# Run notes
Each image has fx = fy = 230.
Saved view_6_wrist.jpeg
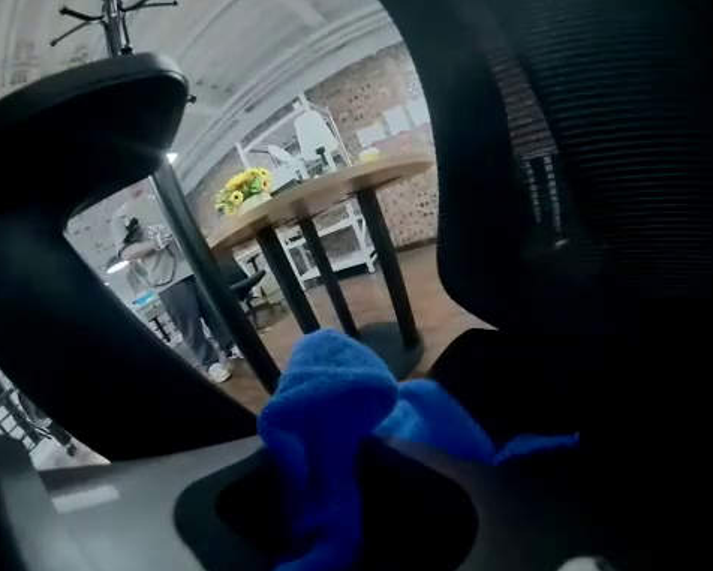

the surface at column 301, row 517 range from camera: 65 mm
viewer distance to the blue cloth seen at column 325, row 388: 79 mm
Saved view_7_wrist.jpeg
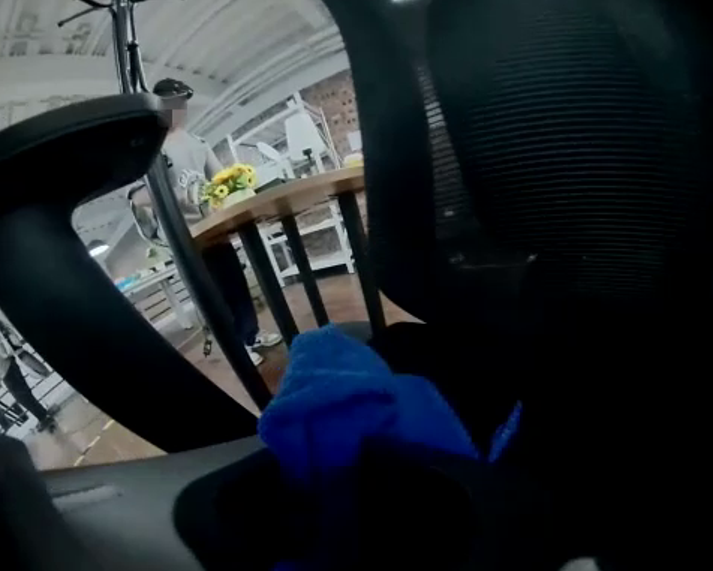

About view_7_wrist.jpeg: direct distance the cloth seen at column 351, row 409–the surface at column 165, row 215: 461 mm
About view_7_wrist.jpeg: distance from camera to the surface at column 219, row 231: 568 mm
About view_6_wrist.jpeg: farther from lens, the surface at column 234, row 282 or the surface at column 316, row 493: the surface at column 234, row 282
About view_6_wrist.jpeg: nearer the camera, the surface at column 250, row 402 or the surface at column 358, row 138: the surface at column 250, row 402
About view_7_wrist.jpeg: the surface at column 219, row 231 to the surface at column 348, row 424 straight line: 655 mm
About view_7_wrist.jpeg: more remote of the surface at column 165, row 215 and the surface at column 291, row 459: the surface at column 165, row 215
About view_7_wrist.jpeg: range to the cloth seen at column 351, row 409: 76 mm
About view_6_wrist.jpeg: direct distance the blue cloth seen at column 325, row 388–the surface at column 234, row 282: 2495 mm
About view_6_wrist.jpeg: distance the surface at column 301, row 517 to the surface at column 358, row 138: 2929 mm
